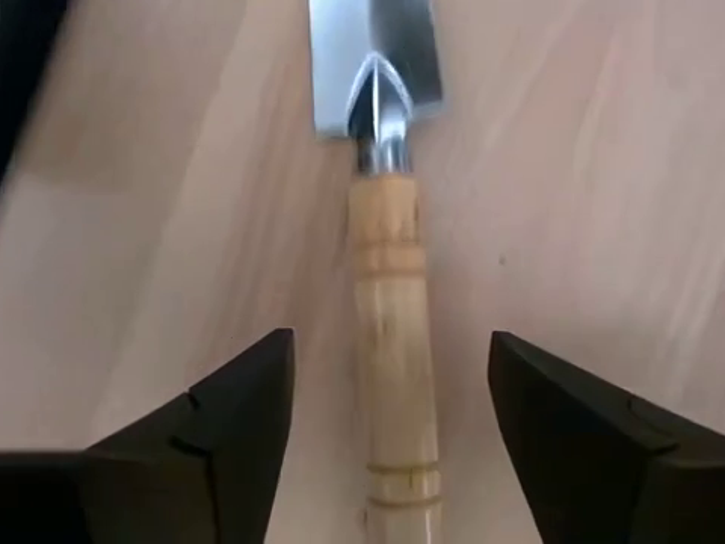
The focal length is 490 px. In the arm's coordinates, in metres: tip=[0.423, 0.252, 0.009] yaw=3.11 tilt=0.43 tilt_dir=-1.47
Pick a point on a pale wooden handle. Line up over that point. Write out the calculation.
Pale wooden handle: at (385, 206)
Spot straight below the gripper: (398, 353)
Offset right in the picture: about -0.002 m
Offset up in the picture: about 0.034 m
Picture right, in the arm's axes = (cos(yaw), sin(yaw)) = (cos(3.11), sin(3.11)) = (-1.000, 0.032)
Picture up, in the arm's axes = (-sin(yaw), cos(yaw)) = (-0.032, -1.000)
Move = offset right * picture right + offset up * picture up = -0.002 * (-1.000, 0.032) + 0.034 * (-0.032, -1.000) = (0.001, -0.034) m
Goal = tip + move = (0.423, 0.252) + (0.001, -0.034) = (0.424, 0.218) m
Distance to move = sqrt(0.001^2 + (-0.034)^2) = 0.034 m
Lined up to begin with (within 0.02 m)? 0.034 >= 0.02, so no
